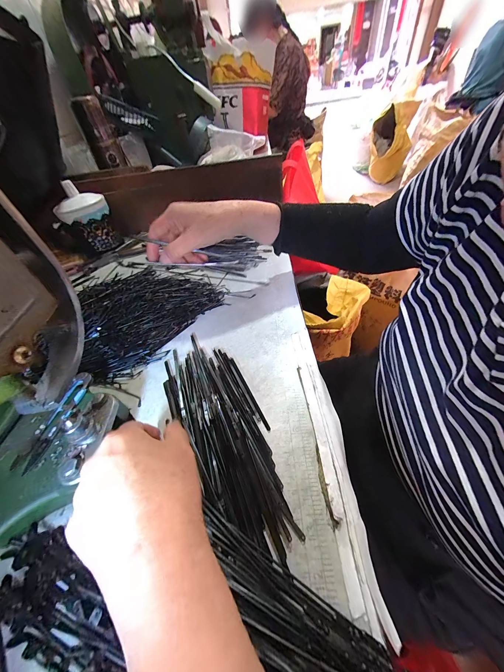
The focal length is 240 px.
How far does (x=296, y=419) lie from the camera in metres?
0.243

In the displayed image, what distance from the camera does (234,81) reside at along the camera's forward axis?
88.8 cm

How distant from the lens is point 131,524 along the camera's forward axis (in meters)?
0.126

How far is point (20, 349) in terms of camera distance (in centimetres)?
13.6

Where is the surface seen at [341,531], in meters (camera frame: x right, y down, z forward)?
(0.067, 0.147, 0.181)

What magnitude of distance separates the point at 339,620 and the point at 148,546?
0.434 feet

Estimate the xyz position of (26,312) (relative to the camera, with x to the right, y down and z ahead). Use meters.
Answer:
(-0.128, -0.013, 0.137)

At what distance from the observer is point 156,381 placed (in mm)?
290

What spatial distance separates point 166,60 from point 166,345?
101.2cm

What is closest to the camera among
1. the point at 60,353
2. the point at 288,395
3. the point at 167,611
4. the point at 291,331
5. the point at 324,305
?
the point at 167,611

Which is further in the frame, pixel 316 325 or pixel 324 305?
pixel 324 305

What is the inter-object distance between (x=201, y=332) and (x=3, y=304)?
22.1 centimetres

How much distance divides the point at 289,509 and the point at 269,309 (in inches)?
9.43

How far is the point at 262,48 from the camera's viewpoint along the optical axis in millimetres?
852

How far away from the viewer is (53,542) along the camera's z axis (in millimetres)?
193

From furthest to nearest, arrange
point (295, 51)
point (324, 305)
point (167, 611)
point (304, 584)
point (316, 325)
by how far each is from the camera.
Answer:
1. point (295, 51)
2. point (324, 305)
3. point (316, 325)
4. point (304, 584)
5. point (167, 611)

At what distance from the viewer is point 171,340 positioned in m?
0.330

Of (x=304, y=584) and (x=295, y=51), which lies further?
(x=295, y=51)

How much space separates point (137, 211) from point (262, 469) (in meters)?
0.591

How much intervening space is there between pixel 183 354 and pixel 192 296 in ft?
0.366

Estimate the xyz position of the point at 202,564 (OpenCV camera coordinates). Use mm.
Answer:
(-25, 114, 120)

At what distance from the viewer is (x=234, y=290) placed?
39.2 cm
